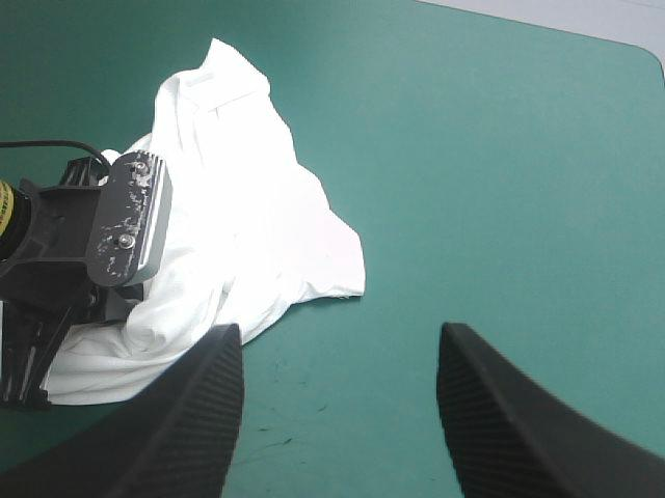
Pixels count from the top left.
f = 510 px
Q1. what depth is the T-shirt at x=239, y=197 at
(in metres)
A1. 0.461 m

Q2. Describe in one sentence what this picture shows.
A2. A crumpled white cloth lies on a dark green surface, with a black mechanical device over it at the left and two dark gripper fingers at the bottom.

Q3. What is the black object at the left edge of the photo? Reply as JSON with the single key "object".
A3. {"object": "black mechanical device with metal screws and a cable"}

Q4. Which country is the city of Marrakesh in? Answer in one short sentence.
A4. Marrakesh is in Morocco.

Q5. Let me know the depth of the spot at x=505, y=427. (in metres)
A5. 0.080 m

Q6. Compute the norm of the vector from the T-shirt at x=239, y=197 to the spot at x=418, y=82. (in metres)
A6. 0.262 m

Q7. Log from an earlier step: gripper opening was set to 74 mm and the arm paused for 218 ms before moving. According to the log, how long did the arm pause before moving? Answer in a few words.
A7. 218 ms

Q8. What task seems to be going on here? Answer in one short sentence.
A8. A robot seems to be handling a white cloth, perhaps to spread it out or fold it.

